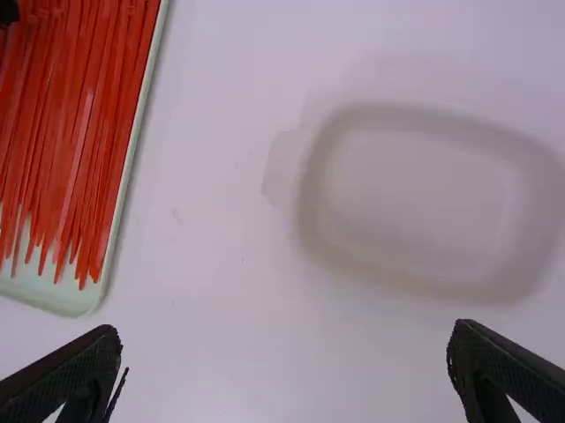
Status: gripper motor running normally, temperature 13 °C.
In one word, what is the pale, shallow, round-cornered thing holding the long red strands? Tray
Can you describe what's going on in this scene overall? A gripper's two dark fingers reach in over a plain white surface. On the left, a pale tray holds many long, thin red strands, and on the right there is a blurry white rounded-square shape that looks like a container.
Identify whether the container at (424, 198) is left or right of the gripper in the image. right
If we only count the gripper's forward direction, how far is the container at (424, 198) from the fingertips? [centimetres] 18.9
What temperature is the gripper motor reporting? 13 °C
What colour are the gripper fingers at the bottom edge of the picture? The gripper fingers are black.
